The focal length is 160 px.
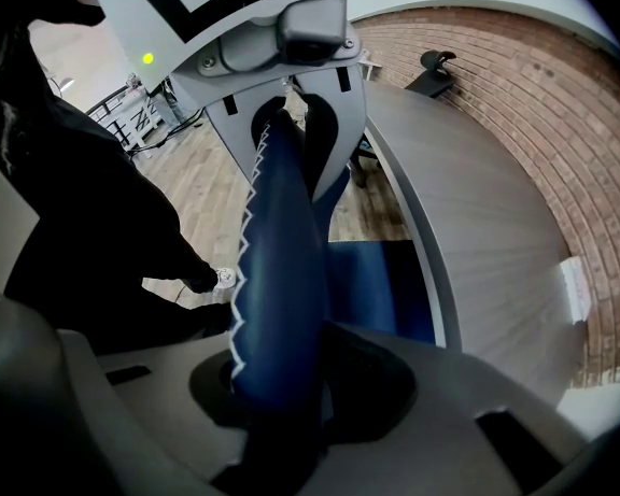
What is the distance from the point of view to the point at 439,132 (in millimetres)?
292

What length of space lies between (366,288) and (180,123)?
295.1 cm

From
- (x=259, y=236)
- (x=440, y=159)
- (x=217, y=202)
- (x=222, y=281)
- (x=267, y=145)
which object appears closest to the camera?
(x=259, y=236)

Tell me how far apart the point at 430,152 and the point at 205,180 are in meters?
1.53

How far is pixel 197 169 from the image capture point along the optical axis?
1.24 meters

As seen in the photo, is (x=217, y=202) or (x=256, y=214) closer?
(x=256, y=214)

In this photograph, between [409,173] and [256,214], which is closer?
[256,214]

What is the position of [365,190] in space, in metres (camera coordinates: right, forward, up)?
(0.434, 1.187, 0.441)

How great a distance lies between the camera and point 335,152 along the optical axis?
104 millimetres

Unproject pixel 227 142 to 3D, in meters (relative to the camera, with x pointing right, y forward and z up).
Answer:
(-0.052, 0.084, 0.067)

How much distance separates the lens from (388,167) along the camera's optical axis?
0.821ft

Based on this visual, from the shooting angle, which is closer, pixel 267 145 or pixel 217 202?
pixel 267 145

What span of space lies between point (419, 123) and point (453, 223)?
326mm

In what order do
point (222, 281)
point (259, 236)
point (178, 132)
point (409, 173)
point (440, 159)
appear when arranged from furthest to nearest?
point (178, 132) > point (222, 281) > point (440, 159) > point (409, 173) > point (259, 236)

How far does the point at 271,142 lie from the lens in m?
0.10

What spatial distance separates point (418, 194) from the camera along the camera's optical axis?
0.18 metres

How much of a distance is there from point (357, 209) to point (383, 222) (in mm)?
202

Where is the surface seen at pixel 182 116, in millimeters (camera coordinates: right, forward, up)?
(-1782, 1495, 1837)

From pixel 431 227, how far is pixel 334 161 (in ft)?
0.45

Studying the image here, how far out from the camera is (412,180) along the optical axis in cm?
19.5

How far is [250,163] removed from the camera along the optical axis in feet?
0.33

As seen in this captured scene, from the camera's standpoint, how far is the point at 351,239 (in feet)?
3.28

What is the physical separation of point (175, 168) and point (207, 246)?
112.8cm
